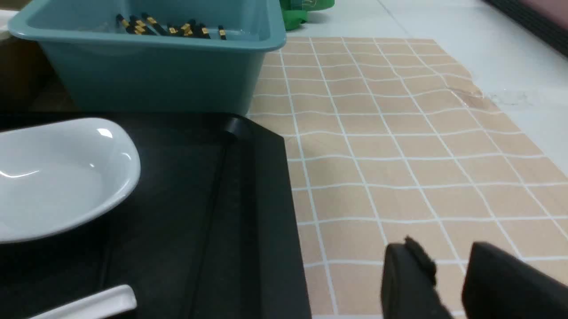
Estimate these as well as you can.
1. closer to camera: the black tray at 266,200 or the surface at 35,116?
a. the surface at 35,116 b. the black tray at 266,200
b
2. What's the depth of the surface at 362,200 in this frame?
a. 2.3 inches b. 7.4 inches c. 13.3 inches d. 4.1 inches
c
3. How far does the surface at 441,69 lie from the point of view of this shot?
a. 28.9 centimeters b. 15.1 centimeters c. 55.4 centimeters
c
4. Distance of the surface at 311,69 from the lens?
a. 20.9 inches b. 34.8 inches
a
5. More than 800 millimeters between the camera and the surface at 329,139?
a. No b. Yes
a
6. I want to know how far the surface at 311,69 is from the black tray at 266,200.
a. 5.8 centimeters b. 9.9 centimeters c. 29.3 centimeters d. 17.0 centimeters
c
